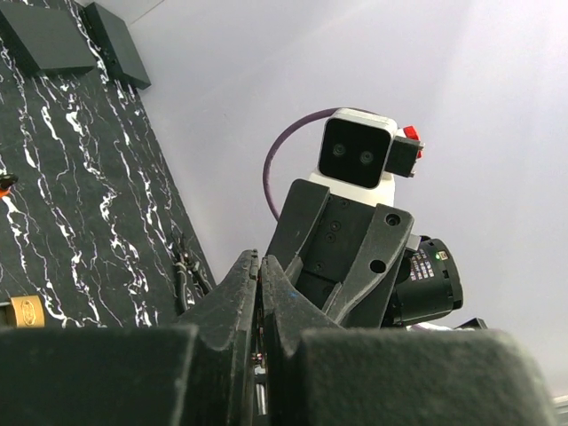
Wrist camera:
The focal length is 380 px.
How far is the spot at (x=530, y=94) from me, looking through this camera, in inches? Roughly is fine.
approx. 26 inches
What's nearer the camera in this picture, the spot at (x=448, y=151) or the spot at (x=259, y=278)?
the spot at (x=259, y=278)
distance camera the spot at (x=538, y=258)
I need it in inches. Roughly is fine.
approx. 27 inches
Which is the far one, the spot at (x=141, y=81) or the spot at (x=174, y=274)?
the spot at (x=141, y=81)
Work out how far the spot at (x=259, y=278) is from the spot at (x=448, y=151). I need it in inches. Roughly is fine.
approx. 26 inches
